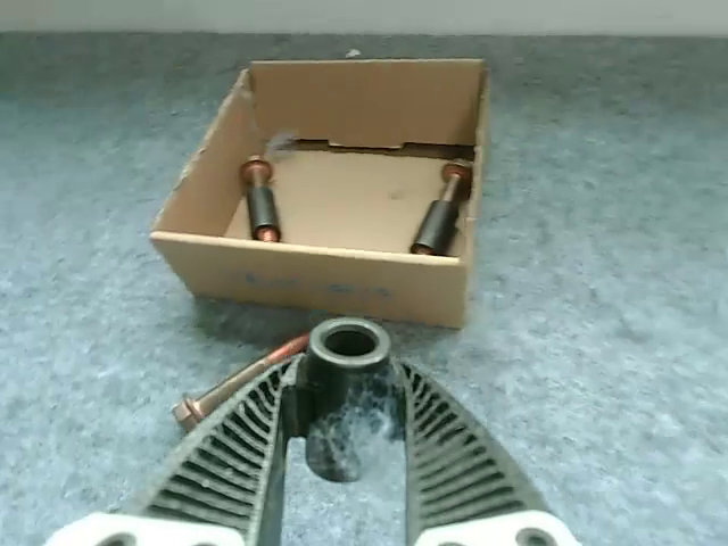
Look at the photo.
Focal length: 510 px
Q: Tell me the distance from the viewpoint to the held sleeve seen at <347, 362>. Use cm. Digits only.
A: 10.5
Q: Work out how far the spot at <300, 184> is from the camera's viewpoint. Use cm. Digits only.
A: 33.1
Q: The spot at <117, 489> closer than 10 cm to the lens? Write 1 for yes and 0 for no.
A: 0
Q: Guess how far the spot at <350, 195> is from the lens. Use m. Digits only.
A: 0.319
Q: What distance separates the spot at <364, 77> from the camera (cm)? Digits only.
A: 31.6
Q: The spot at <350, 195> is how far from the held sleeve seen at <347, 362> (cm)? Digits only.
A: 22.4
